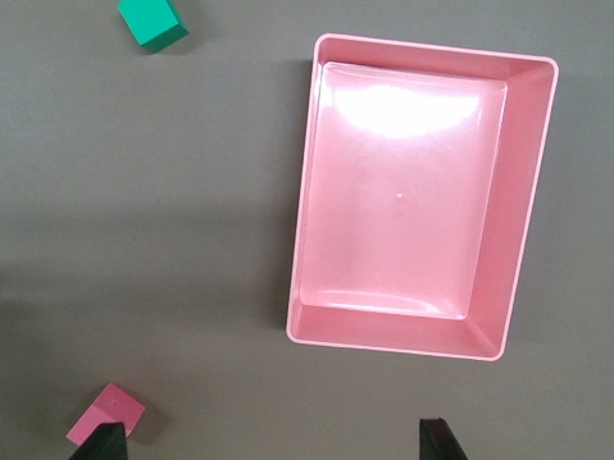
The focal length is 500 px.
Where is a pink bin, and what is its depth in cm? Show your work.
Pixel: (427, 135)
Edge pixels: (404, 351), (437, 46)
Size in the image = sqrt((437 - 404)^2 + (351 - 46)^2) = 307 px
Physical size: about 33.2 cm
Depth = focal length * physical size / size in the image = 500 * 33.2 / 307 = 54.1 cm
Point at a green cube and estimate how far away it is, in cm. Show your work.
Pixel: (154, 21)
Edge pixels: (131, 30), (172, 6)
Size in the image = sqrt((172 - 131)^2 + (30 - 6)^2) = 48 px
Physical size: about 5.2 cm
Depth = focal length * physical size / size in the image = 500 * 5.2 / 48 = 54.2 cm
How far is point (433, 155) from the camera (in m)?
0.60
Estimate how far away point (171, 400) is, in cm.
68.5
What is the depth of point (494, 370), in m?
0.67
